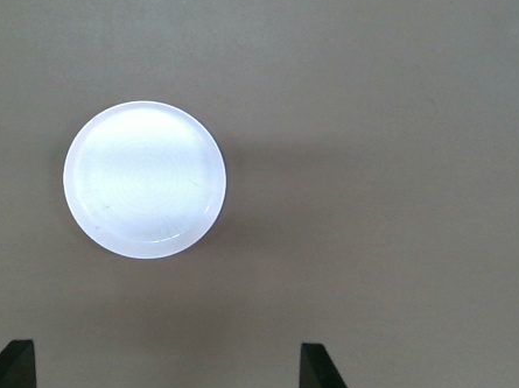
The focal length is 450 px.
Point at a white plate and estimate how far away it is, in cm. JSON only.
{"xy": [145, 176], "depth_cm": 52.7}
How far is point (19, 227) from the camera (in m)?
0.539
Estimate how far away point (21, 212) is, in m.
0.535
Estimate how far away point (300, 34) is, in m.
0.500
